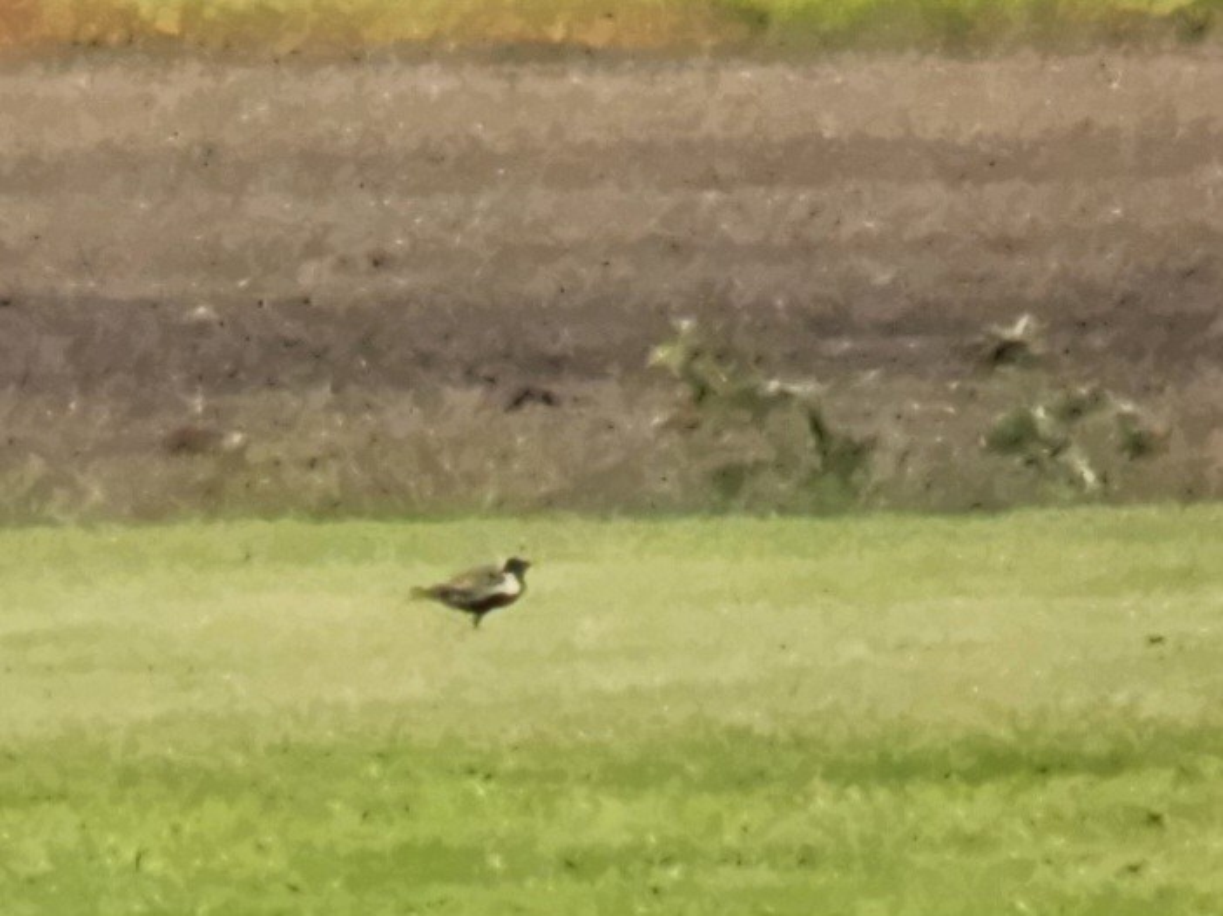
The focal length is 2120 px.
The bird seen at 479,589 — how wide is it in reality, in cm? About 12.8 centimetres
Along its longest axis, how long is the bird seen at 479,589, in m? About 0.247 metres
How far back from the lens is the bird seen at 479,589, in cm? About 456.4 centimetres
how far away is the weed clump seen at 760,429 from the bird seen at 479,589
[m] About 0.719 metres
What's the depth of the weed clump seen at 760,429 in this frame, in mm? About 4702 millimetres
